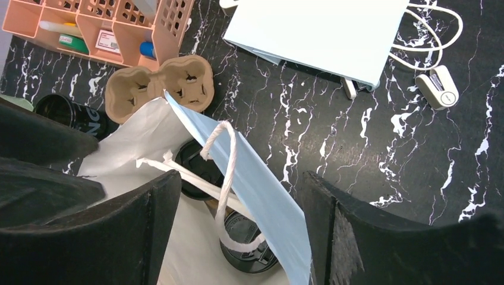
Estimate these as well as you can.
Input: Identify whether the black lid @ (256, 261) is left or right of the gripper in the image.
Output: Horizontally, the black lid @ (256, 261) is offset from the gripper to the right.
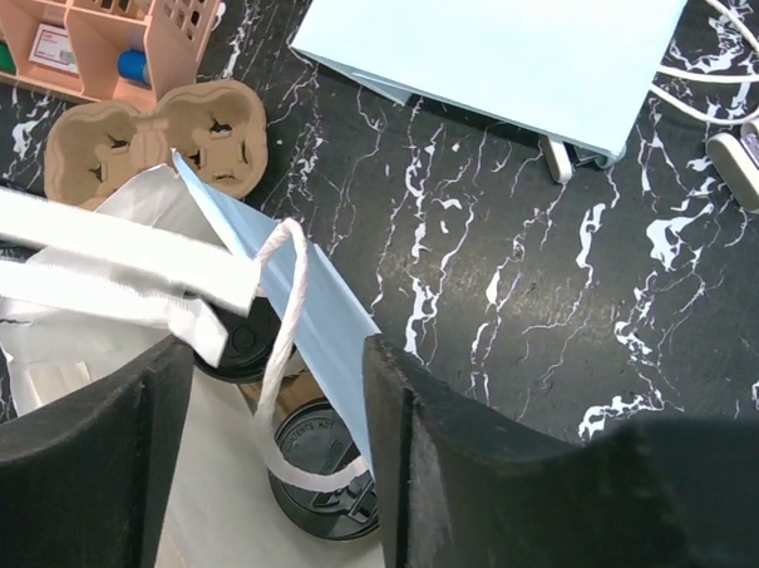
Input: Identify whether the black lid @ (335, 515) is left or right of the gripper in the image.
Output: Horizontally, the black lid @ (335, 515) is offset from the gripper to the right.
